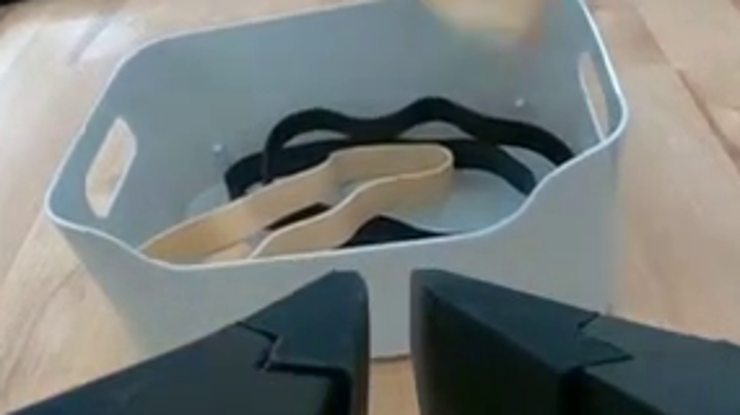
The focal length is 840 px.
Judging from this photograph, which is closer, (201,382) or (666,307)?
(201,382)

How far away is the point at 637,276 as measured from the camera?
316mm

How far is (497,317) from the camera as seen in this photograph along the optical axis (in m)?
0.08

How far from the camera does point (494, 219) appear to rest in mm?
350

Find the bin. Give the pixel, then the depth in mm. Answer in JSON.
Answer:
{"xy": [346, 172], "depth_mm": 376}

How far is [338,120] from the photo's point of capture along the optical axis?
15.16 inches

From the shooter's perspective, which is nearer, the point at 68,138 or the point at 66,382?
the point at 66,382

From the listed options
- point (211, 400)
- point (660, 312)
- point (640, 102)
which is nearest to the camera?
point (211, 400)

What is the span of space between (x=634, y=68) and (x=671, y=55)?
20 mm

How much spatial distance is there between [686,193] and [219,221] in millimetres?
187

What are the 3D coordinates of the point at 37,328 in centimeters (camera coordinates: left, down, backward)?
(14.5, 5.3, -35.8)

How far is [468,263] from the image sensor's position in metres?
0.27

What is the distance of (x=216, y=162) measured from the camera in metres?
0.40

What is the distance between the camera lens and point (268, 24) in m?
0.36

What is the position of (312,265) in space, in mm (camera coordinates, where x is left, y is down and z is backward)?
(19, 18, -272)

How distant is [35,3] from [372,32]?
0.45m

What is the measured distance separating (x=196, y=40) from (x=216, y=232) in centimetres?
9.2

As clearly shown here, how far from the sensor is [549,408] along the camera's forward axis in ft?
0.23
